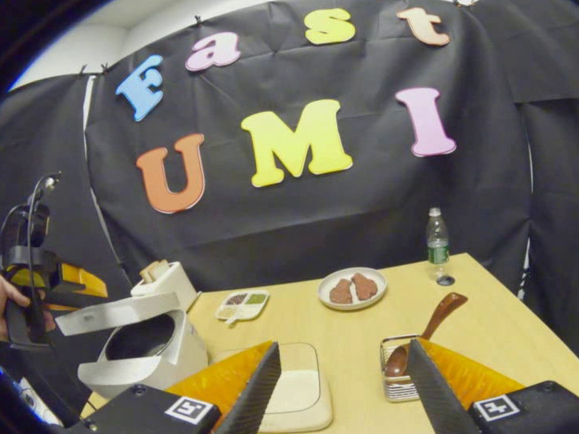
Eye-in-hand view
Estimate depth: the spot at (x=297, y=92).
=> 84.0 cm
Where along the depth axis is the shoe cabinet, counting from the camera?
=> Shoe cabinet not found
